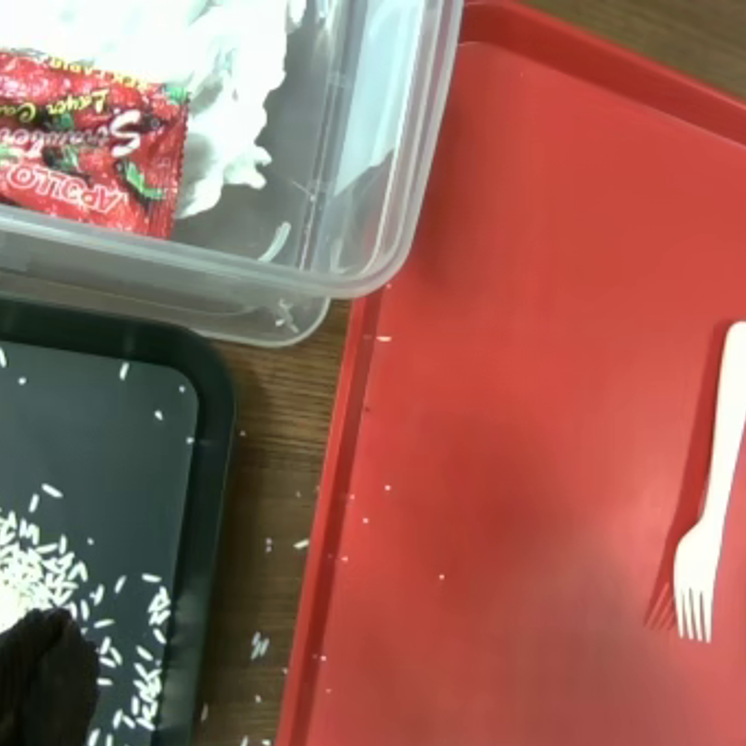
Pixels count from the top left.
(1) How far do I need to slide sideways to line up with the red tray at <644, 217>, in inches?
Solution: 4.0 inches to the right.
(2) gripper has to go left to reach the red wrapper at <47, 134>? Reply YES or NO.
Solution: YES.
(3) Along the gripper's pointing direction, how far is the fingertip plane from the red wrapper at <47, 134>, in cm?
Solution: 16.3 centimetres along the approach axis.
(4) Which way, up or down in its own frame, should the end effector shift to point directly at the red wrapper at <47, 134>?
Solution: Move the gripper up.
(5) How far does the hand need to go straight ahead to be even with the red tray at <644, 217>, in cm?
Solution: Still 27.9 centimetres.
